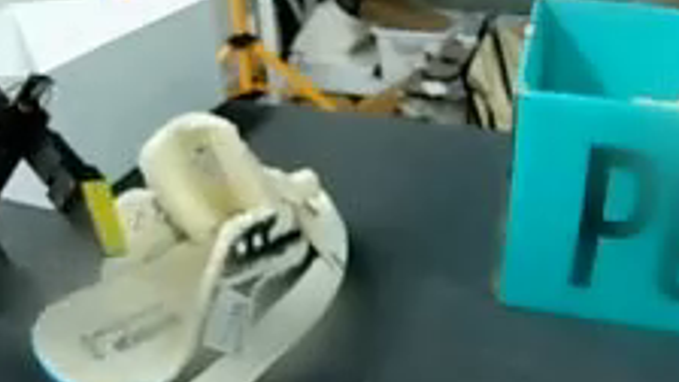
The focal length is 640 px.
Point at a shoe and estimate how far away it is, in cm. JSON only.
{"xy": [231, 268], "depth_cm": 35.7}
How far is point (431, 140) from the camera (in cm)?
65.7
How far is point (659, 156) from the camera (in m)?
0.325
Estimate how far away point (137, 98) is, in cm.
64.7
